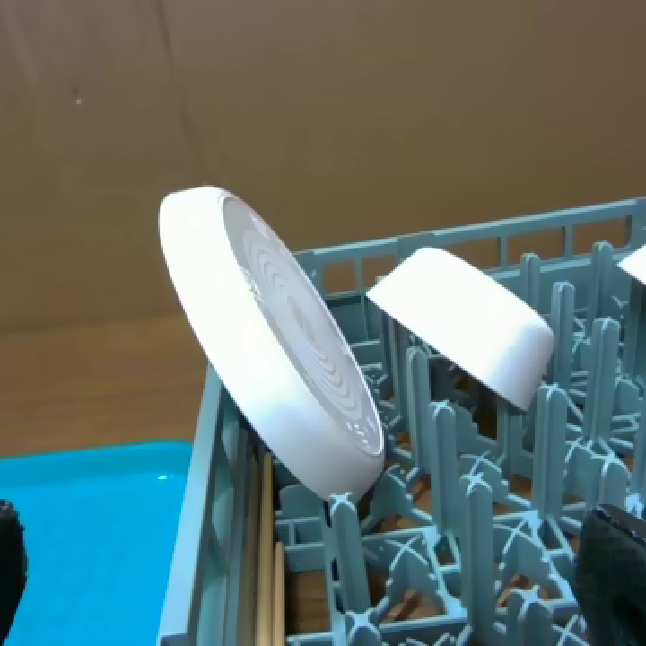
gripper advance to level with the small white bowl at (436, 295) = 0.22 metres
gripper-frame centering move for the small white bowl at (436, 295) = Right by 0.07 metres, then down by 0.05 metres
